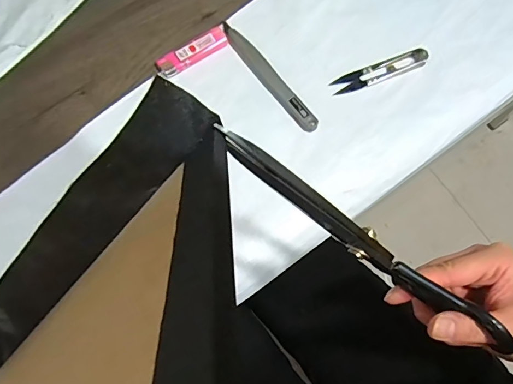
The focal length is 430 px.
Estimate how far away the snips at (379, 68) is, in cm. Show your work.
Opposite edges: (329, 85), (426, 49)
Real size across the line of sight ≈ 10.7 cm
Apparent size = sqrt((426 - 329)^2 + (85 - 49)^2) = 103 px
Distance = focal length * real size / apparent size = 430 * 10.7 / 103 = 44.7 cm
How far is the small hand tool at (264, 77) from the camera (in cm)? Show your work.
Opposite edges: (222, 23), (315, 130)
Real size across the line of sight ≈ 14.7 cm
Apparent size = sqrt((315 - 222)^2 + (130 - 23)^2) = 142 px
Distance = focal length * real size / apparent size = 430 * 14.7 / 142 = 44.5 cm
